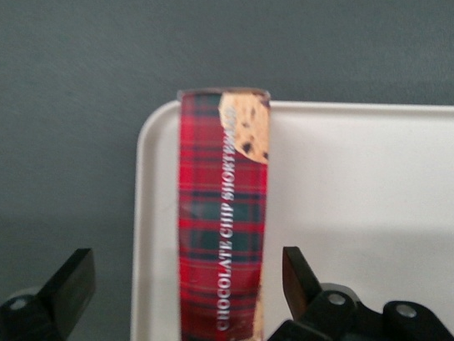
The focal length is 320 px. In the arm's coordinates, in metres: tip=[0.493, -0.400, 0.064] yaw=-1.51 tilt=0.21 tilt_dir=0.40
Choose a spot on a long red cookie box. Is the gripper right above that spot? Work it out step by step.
Long red cookie box: pixel (223, 217)
Spot straight below the gripper: (185, 248)
Gap right in the picture ≈ 0.020 m
Gap up in the picture ≈ 0.023 m
Picture right, in the arm's axes = (cos(yaw), sin(yaw)) = (cos(-1.51), sin(-1.51)) = (0.061, -0.998)
Picture up, in the arm's axes = (-sin(yaw), cos(yaw)) = (0.998, 0.061)
Move = gap right · picture right + gap up · picture up = 0.020 · (0.061, -0.998) + 0.023 · (0.998, 0.061) = (0.024, -0.019) m
New position = tip + move = (0.493, -0.400) + (0.024, -0.019) = (0.517, -0.419) m
Distance to move = √(0.024² + (-0.019)²) = 0.031 m
Lined up (within 0.02 m)? 0.031 ≥ 0.02, so no
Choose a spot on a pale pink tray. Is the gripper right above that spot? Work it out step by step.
Pale pink tray: pixel (374, 217)
Spot straight below the gripper: (185, 248)
Gap right in the picture ≈ 0.119 m
Gap up in the picture ≈ 0.005 m
Picture right, in the arm's axes = (cos(yaw), sin(yaw)) = (cos(-1.51), sin(-1.51)) = (0.061, -0.998)
Picture up, in the arm's axes = (-sin(yaw), cos(yaw)) = (0.998, 0.061)
Move = gap right · picture right + gap up · picture up = 0.119 · (0.061, -0.998) + 0.005 · (0.998, 0.061) = (0.012, -0.118) m
New position = tip + move = (0.493, -0.400) + (0.012, -0.118) = (0.505, -0.518) m
Distance to move = √(0.012² + (-0.118)²) = 0.119 m
Lined up (within 0.02 m)? 0.119 ≥ 0.02, so no
